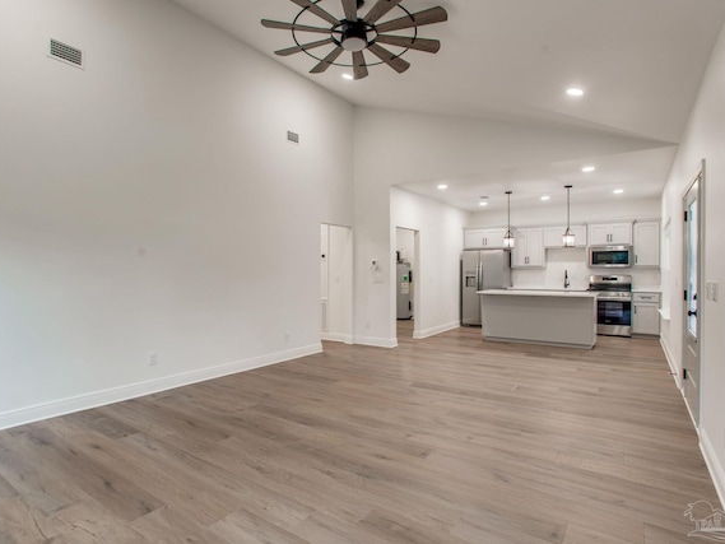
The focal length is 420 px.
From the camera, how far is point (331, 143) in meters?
6.80

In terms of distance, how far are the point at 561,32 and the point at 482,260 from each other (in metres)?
6.64

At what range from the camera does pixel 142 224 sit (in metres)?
4.24

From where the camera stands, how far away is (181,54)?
4.58 meters

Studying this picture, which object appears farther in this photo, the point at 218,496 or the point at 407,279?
the point at 407,279

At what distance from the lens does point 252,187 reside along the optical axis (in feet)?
17.9

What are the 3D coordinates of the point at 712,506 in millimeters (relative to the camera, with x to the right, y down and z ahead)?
(1890, 1267, 2349)

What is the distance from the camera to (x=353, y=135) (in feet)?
23.9

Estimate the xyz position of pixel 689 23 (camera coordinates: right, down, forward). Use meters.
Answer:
(2.11, -1.61, 2.80)

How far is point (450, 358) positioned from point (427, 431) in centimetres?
288

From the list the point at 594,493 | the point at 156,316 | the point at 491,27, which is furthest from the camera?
the point at 156,316

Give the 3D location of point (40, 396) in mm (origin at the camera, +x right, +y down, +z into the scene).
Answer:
(-2770, 1071, 3524)

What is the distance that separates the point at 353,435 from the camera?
3295 millimetres

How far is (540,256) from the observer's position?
9.45 meters

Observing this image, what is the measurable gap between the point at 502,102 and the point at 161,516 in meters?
5.17

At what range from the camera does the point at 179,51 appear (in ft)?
14.9

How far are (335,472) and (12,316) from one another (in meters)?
2.93

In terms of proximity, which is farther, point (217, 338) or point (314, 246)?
point (314, 246)

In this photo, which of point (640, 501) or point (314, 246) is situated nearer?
point (640, 501)

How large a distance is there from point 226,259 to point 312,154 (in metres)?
2.29

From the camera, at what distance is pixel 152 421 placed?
3.53 meters

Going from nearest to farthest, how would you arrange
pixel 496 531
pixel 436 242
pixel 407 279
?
1. pixel 496 531
2. pixel 436 242
3. pixel 407 279

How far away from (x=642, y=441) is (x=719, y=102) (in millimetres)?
2407
